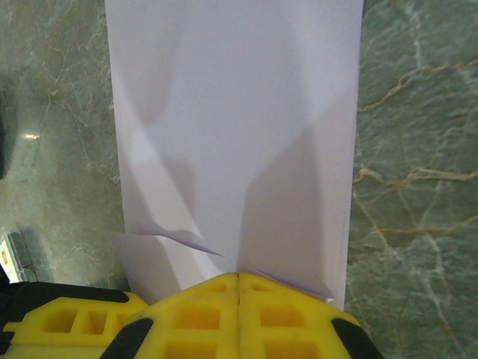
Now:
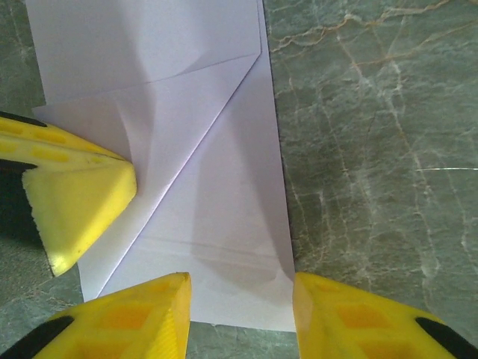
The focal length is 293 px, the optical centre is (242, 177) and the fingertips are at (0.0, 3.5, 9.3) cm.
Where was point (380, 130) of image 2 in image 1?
[417, 316]
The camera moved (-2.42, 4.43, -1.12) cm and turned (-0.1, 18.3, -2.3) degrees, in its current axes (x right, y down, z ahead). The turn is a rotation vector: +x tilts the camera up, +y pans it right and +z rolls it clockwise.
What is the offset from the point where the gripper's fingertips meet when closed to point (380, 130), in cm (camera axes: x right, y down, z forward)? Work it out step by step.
Same point in image 1: (417, 316)
Lens distortion: small
Without the rotation = (417, 316) rotated by (0.1, -18.3, 2.3) degrees = (302, 303)
Disparity in y = 303 - 130 = 173 px
Pixels from centre = 303 - 177 = 126 px
Depth = (focal length * move down - pixels from centre * move ahead) / disparity = (293 * 4.43 - 126 * (-1.12)) / 173 = (1297.99 - (-141.12)) / 173 = 1439.11 / 173 = 8.3 cm
Right of the camera = (x - centre x) * depth / focal length = (380 - 242) * 8.3 / 293 = 3.9 cm
Down from the camera = (y - centre y) * depth / focal length = (130 - 177) * 8.3 / 293 = -1.3 cm
Offset = (right, down, depth) - fingertips = (3.9, -1.3, 8.3) - (0.0, 3.5, 9.3) = (3.9, -4.8, -1.0) cm
Between the fingers? no
